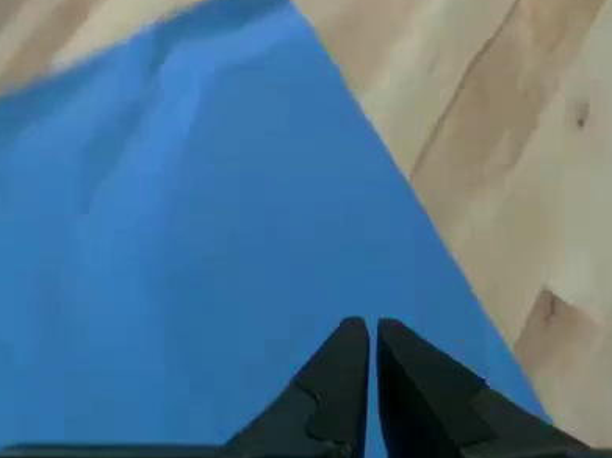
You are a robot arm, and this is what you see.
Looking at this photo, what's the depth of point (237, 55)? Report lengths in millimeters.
It's roughly 255mm from the lens.
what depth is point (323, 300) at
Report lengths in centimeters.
Close to 24.1cm.
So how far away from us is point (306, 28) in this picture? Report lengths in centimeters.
It's roughly 26.2cm from the lens.
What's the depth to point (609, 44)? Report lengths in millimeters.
About 287mm from the camera.
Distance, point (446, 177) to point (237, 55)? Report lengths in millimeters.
That's roughly 122mm.
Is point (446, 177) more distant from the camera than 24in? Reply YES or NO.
NO
